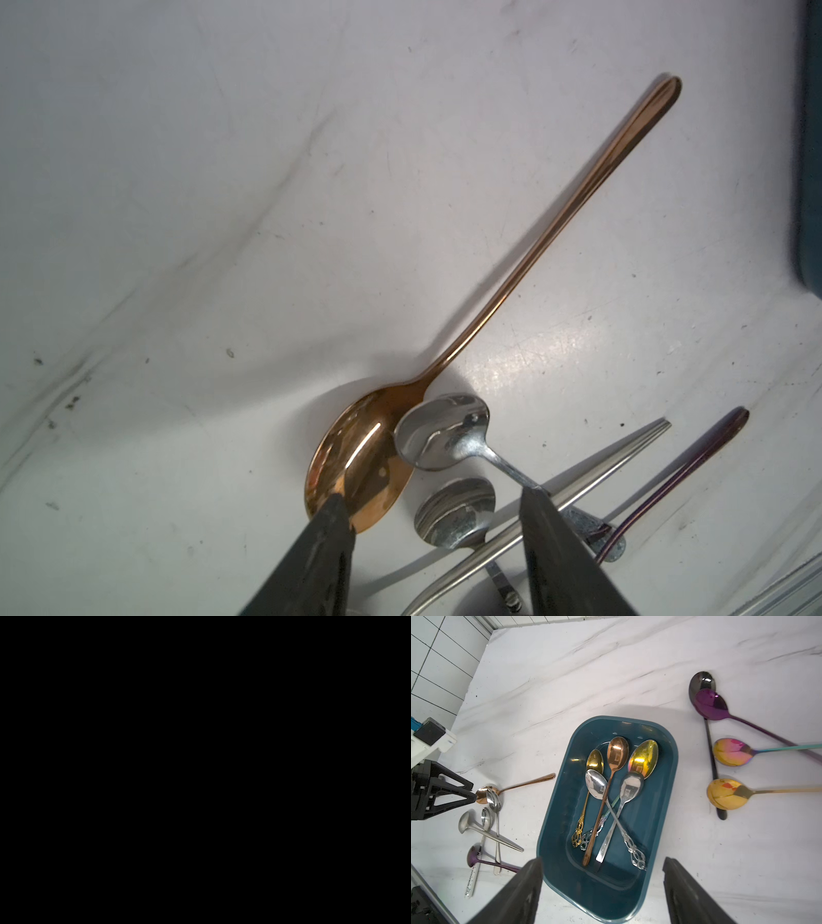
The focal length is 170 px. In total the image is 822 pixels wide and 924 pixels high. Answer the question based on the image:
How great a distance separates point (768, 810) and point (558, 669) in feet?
1.549

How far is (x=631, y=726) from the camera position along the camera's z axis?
0.264 meters

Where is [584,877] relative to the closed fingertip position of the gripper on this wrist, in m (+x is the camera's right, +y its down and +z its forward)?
(-0.044, 0.107, 0.173)

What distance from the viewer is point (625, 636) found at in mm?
372

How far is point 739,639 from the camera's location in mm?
298

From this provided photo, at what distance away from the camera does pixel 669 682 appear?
0.318 metres

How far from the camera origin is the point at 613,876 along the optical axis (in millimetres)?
270

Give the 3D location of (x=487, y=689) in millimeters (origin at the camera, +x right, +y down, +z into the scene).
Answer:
(-387, -225, 485)

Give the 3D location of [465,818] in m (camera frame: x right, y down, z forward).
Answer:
(-0.356, 0.107, 0.375)

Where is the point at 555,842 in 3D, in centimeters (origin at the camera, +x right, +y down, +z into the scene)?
(-10.1, 11.1, 27.6)

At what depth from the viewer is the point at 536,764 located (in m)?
0.368

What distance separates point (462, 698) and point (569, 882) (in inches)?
26.34

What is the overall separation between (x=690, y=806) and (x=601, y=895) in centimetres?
17.4

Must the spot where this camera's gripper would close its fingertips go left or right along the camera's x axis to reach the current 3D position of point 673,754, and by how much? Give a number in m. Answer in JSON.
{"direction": "right", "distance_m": 0.078}

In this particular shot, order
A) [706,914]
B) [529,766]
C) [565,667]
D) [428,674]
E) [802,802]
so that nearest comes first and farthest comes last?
[706,914] < [802,802] < [529,766] < [565,667] < [428,674]

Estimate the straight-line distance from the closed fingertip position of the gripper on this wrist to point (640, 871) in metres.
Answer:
0.192

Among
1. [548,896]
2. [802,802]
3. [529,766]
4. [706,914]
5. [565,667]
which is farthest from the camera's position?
[565,667]

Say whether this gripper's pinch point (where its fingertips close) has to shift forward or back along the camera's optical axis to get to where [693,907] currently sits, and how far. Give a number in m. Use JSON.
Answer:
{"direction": "back", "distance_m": 0.024}

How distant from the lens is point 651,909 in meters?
0.249

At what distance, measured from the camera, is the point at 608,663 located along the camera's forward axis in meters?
0.370

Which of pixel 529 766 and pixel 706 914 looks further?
pixel 529 766

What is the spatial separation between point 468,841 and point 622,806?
38.7 centimetres

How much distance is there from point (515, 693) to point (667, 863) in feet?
1.689

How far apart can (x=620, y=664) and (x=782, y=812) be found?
346 millimetres

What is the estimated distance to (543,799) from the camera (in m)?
0.343

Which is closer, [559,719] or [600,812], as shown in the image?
[600,812]

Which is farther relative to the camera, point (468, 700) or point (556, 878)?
point (468, 700)
